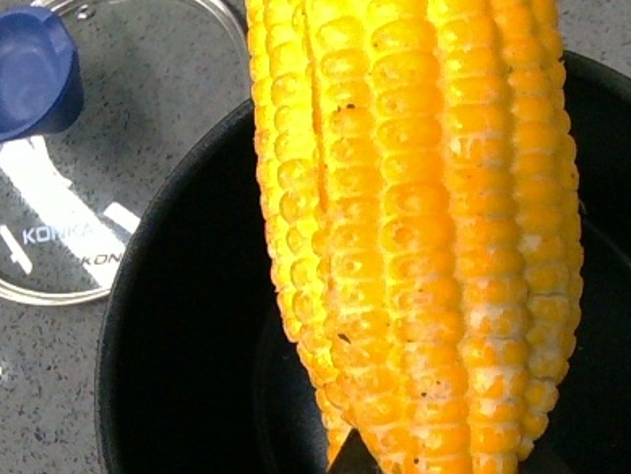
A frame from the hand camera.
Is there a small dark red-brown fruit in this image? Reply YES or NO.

NO

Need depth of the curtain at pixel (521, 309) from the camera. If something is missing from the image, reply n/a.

n/a

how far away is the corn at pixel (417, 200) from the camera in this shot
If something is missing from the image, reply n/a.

~80 millimetres

